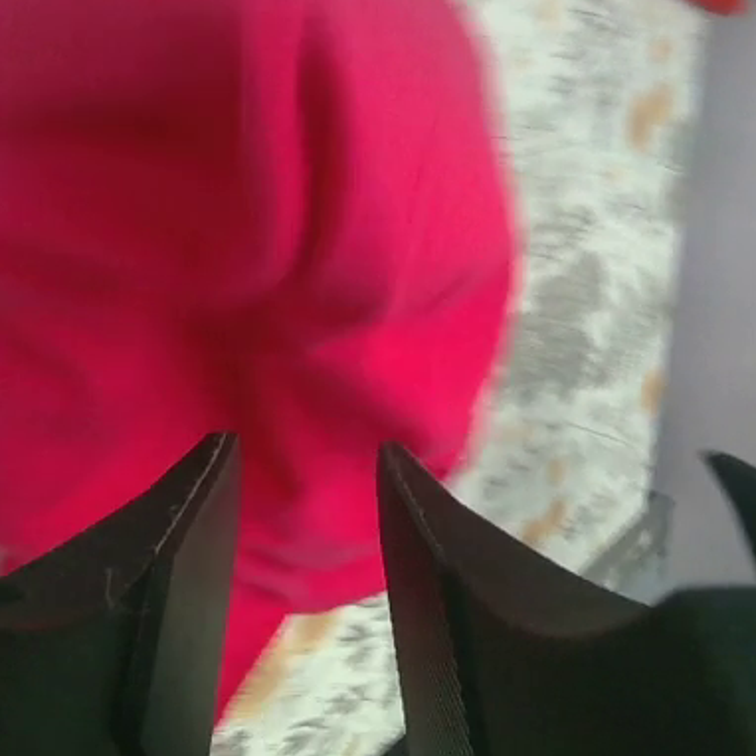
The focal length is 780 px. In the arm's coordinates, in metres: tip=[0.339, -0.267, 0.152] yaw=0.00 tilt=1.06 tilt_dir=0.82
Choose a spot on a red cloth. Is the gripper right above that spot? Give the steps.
Red cloth: at (187, 125)
Spot straight below the gripper: (104, 404)
Error right in the picture ~ -0.008 m (measured parallel to the ground, though from here the point appears right of the landing spot)
Error up in the picture ~ 0.062 m
Picture right, in the arm's axes = (cos(yaw), sin(yaw)) = (cos(0.00), sin(0.00)) = (1.000, 0.000)
Picture up, in the arm's axes = (-sin(yaw), cos(yaw)) = (0.000, 1.000)
Move = error right * picture right + error up * picture up = -0.008 * (1.000, 0.000) + 0.062 * (0.000, 1.000) = (-0.008, 0.062) m
New position = tip + move = (0.339, -0.267) + (-0.008, 0.062) = (0.331, -0.205) m
Distance to move = sqrt((-0.008)**2 + 0.062**2) = 0.063 m
Lined up (within 0.02 m)? 0.063 >= 0.02, so no
